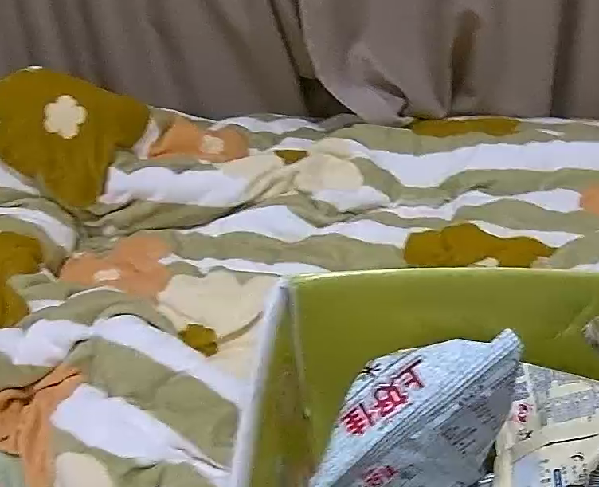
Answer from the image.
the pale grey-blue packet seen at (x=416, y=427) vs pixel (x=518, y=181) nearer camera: The pale grey-blue packet seen at (x=416, y=427).
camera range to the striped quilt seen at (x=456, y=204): 96.3 centimeters.
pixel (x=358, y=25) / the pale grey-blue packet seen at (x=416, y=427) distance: 112.7 centimeters.
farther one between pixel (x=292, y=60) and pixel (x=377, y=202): Pixel (x=292, y=60).
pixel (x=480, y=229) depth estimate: 87.1 centimeters.
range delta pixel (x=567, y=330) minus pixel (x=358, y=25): -90.3 centimeters.
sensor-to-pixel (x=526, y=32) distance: 120.0 centimeters.
